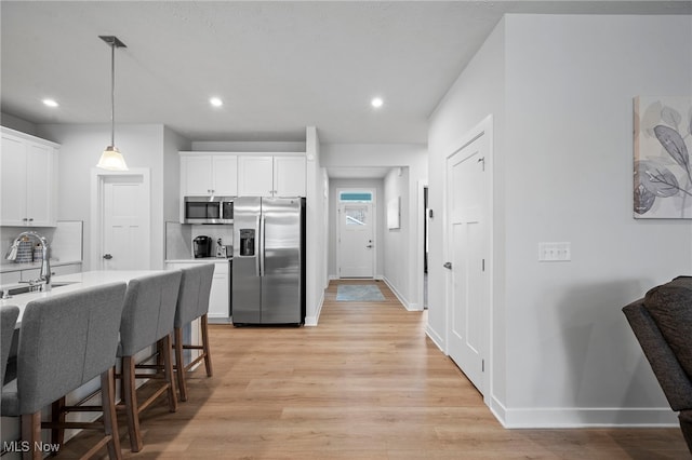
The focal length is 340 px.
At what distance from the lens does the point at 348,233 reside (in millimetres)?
8523

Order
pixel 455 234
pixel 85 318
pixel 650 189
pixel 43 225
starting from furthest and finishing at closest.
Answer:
pixel 43 225
pixel 455 234
pixel 650 189
pixel 85 318

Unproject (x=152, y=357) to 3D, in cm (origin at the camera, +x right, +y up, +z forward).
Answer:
(-159, -105, 277)

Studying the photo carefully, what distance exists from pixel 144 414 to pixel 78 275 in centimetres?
124

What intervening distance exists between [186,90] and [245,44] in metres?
1.14

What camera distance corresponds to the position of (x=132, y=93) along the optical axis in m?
3.35

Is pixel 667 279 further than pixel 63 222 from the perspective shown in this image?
No

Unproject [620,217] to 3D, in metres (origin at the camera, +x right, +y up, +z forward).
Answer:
(1.72, 0.08, 2.11)

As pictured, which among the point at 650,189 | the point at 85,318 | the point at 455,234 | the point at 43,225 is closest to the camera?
the point at 85,318

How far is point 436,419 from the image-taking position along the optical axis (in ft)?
7.21

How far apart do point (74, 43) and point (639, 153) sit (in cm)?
395

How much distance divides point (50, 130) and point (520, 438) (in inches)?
232

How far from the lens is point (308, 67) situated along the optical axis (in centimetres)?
281

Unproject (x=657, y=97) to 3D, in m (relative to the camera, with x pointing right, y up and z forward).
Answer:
(1.93, 0.82, 2.09)

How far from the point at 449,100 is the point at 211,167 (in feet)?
10.8

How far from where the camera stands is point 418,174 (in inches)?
205

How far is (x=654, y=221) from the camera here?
211cm

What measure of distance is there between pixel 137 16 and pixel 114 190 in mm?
2840

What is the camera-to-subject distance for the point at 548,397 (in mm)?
2094

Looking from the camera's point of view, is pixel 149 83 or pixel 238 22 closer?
pixel 238 22

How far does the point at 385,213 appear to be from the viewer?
8023 mm

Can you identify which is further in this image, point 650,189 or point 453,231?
point 453,231

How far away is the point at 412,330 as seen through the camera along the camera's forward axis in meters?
4.18
